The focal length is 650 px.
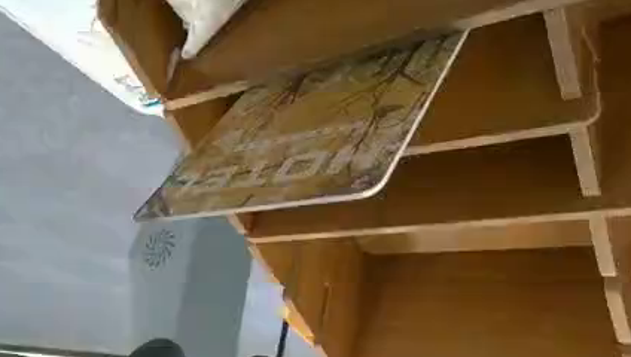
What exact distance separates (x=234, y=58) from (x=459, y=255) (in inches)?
4.89

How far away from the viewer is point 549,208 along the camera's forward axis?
16.1 cm

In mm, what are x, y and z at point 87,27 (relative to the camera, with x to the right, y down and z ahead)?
(-86, -56, 238)

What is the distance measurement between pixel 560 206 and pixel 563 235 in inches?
2.92

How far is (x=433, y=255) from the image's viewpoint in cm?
25.5

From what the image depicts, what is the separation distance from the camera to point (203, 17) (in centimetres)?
17.1

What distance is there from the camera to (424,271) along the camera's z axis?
0.25m

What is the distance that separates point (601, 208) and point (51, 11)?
19.1 cm

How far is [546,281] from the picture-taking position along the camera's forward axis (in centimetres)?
22.8

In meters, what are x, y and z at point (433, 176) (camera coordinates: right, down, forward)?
(0.032, 0.000, 0.183)

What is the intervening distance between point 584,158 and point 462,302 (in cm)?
10.2

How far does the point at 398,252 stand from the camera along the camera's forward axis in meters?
0.26

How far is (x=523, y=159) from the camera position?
0.569 ft

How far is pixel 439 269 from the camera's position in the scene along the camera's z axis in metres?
0.25

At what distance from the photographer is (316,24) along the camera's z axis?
0.525ft

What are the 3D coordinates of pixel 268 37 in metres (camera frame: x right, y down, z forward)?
(-0.013, -0.035, 0.167)
